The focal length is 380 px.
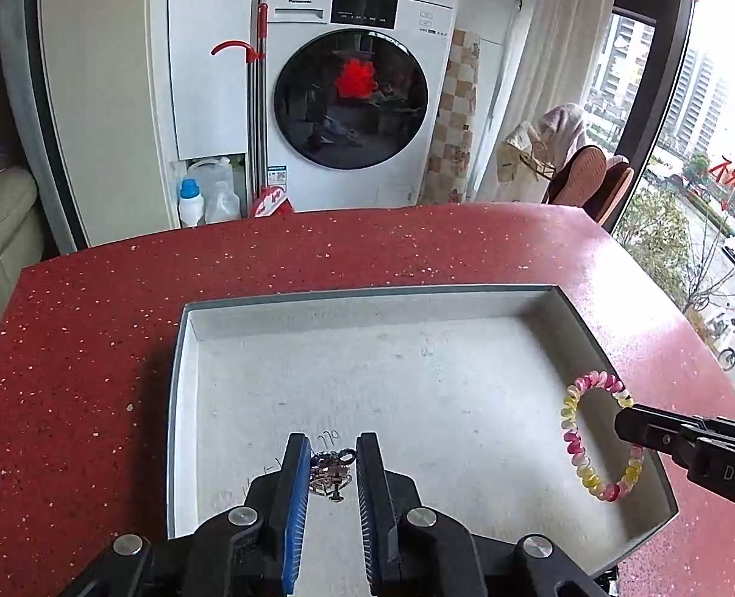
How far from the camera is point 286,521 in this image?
0.07m

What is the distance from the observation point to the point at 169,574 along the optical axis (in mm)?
51

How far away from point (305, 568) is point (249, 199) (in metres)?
1.10

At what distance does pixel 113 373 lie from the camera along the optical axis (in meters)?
0.21

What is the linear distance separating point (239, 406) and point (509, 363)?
0.19 meters

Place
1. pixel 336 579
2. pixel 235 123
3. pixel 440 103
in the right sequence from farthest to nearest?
pixel 440 103
pixel 235 123
pixel 336 579

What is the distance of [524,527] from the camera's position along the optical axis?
0.17m

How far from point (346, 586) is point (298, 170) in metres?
1.21

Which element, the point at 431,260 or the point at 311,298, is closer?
the point at 311,298

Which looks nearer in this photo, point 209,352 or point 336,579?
point 336,579

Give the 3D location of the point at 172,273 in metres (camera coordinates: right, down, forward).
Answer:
(-0.164, -0.025, 0.289)

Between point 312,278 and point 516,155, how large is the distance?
35.82 inches

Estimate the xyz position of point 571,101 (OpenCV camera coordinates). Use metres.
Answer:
(0.653, -0.645, 0.953)

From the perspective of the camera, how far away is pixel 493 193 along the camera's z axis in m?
1.13

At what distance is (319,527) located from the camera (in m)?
0.16

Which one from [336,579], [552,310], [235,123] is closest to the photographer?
[336,579]

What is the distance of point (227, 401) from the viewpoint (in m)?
0.21

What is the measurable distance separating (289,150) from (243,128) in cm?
16.8

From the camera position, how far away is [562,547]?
163 mm

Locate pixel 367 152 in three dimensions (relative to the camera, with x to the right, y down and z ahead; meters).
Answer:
(0.008, -0.498, 1.214)

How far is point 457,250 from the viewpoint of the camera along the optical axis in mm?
367

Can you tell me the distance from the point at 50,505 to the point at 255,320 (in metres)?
0.18

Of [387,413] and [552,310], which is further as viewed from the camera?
[552,310]
